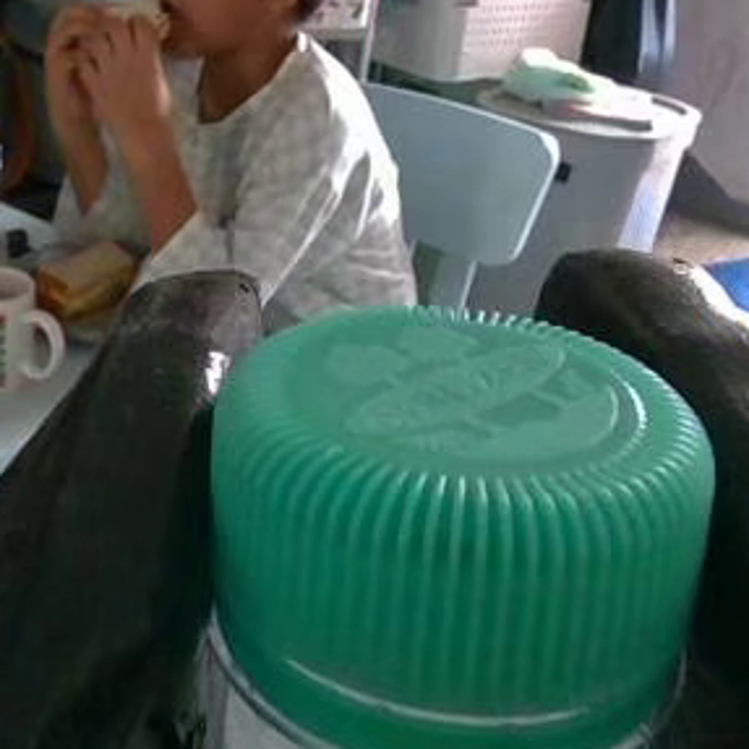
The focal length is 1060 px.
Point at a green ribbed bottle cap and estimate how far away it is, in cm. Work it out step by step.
Position in the image: (460, 502)
Edges: (215, 514), (697, 577)
Apparent size = sqrt((697 - 215)^2 + (577 - 514)^2) = 486 px
True size: about 3.0 cm
Depth = focal length * true size / apparent size = 1060 * 3.0 / 486 = 6.5 cm
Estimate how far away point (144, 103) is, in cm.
99.7
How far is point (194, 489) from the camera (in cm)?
6.9
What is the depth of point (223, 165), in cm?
110.3
